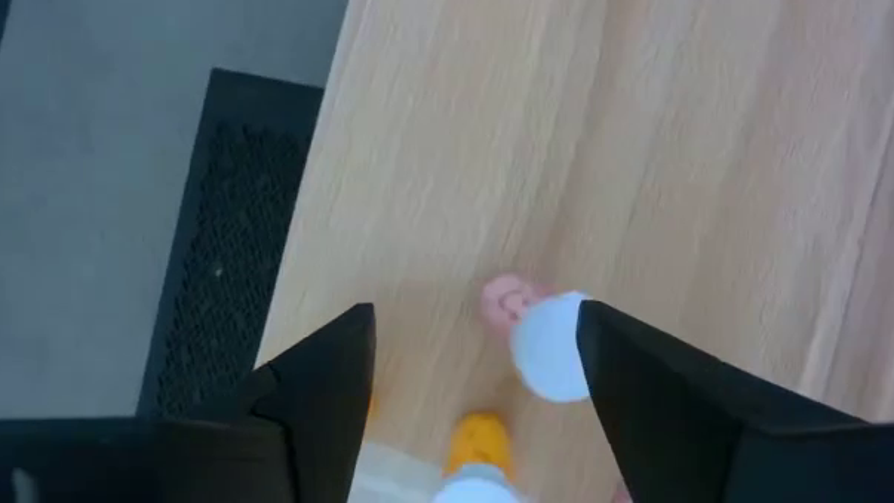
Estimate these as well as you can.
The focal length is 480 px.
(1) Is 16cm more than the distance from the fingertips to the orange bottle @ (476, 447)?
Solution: yes
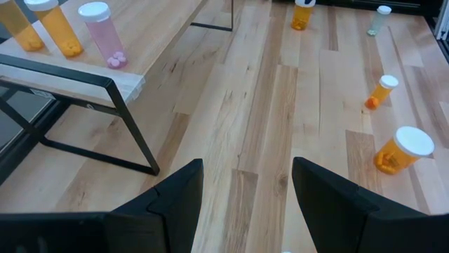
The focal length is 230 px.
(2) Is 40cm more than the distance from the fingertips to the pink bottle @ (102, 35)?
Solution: yes
